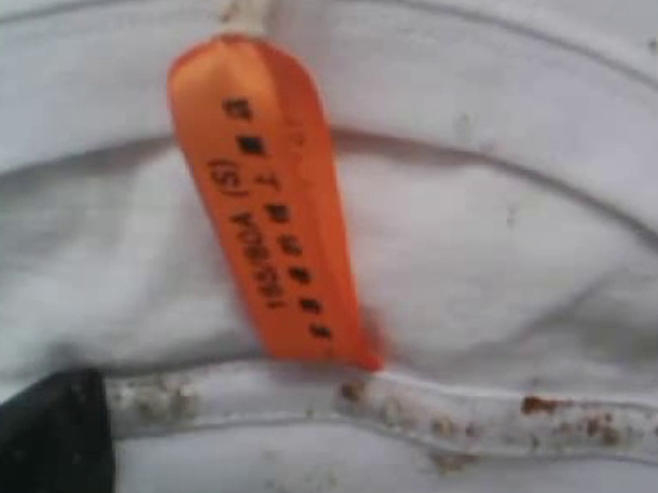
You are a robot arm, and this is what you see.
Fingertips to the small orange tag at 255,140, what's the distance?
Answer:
Approx. 0.051 meters.
